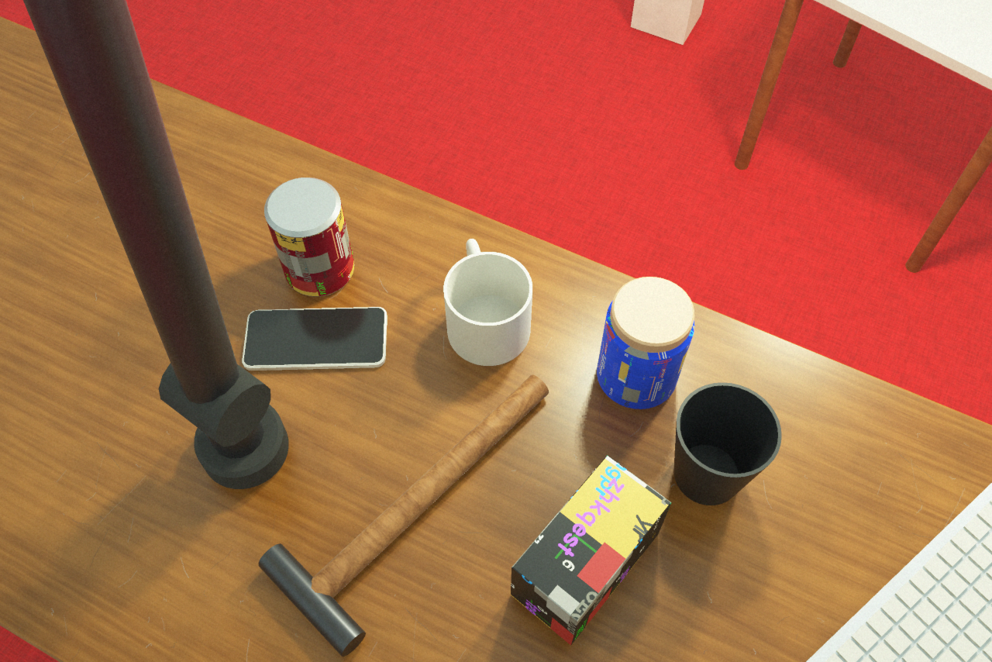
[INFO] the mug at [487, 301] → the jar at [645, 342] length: 21.7 centimetres
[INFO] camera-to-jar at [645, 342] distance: 82.4 centimetres
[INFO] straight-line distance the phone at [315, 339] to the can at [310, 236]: 11.2 centimetres
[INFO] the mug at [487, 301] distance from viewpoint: 98.7 centimetres
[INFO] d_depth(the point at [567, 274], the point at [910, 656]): 22.2 centimetres
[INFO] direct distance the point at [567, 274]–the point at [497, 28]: 126.5 centimetres
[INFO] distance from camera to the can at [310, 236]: 90.5 centimetres
